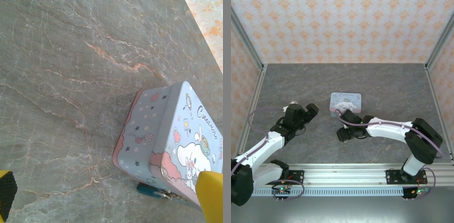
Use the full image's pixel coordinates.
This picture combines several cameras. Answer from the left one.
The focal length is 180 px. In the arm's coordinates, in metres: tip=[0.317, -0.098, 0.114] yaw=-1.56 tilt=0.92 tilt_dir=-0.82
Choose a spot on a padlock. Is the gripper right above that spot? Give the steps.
Padlock: at (152, 190)
Spot straight below the gripper: (28, 158)
Error right in the image ~ 0.163 m
Error up in the image ~ -0.058 m
Image right, in the arm's axes = (cos(yaw), sin(yaw)) = (cos(-1.56), sin(-1.56)) = (0.011, -1.000)
Image up, in the arm's axes = (-sin(yaw), cos(yaw)) = (1.000, 0.011)
Move = error right * image right + error up * image up = 0.163 * (0.011, -1.000) + (-0.058) * (1.000, 0.011) = (-0.056, -0.164) m
Target = tip + move = (0.317, -0.098) + (-0.056, -0.164) = (0.261, -0.262) m
Distance to move = sqrt((-0.056)**2 + (-0.164)**2) = 0.173 m
Lined up (within 0.02 m)? 0.173 >= 0.02, so no
